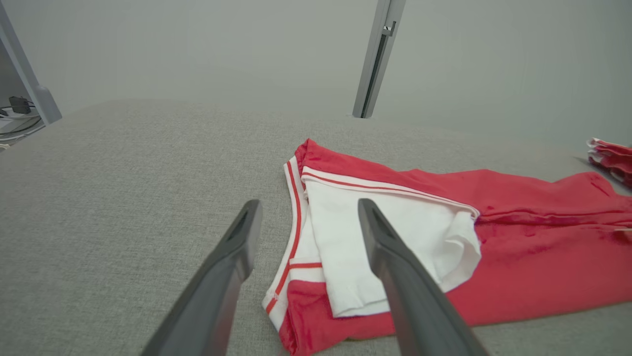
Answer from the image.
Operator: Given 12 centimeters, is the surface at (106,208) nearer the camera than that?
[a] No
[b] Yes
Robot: [a] No
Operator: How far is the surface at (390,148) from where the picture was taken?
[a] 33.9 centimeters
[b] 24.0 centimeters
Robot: [a] 33.9 centimeters
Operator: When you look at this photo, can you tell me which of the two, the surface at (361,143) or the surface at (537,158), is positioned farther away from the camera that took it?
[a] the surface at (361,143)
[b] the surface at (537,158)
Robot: [b] the surface at (537,158)
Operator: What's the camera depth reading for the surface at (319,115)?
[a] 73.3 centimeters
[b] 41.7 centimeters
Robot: [b] 41.7 centimeters
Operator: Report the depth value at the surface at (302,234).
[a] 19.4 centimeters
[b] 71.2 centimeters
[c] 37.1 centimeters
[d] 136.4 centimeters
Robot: [a] 19.4 centimeters
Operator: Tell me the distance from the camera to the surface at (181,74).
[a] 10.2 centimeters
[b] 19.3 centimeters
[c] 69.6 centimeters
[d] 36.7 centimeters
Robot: [c] 69.6 centimeters
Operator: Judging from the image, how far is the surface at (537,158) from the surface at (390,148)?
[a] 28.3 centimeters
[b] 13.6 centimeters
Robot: [a] 28.3 centimeters
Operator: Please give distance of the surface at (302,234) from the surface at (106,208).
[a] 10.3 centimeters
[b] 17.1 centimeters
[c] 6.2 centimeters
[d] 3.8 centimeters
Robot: [b] 17.1 centimeters
